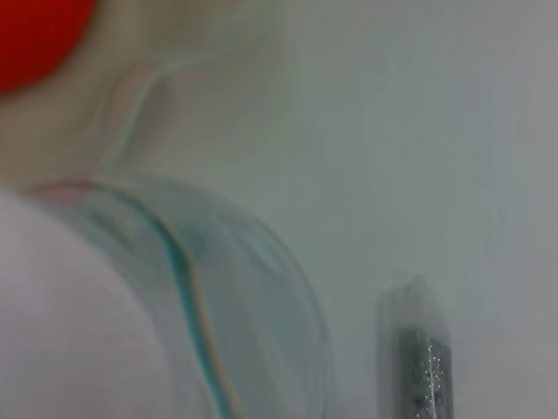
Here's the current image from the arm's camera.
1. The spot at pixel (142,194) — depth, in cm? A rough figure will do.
20 cm
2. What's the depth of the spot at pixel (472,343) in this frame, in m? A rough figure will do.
0.20 m
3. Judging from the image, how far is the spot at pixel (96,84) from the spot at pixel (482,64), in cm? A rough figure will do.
13 cm
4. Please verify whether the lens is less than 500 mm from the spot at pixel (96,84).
yes
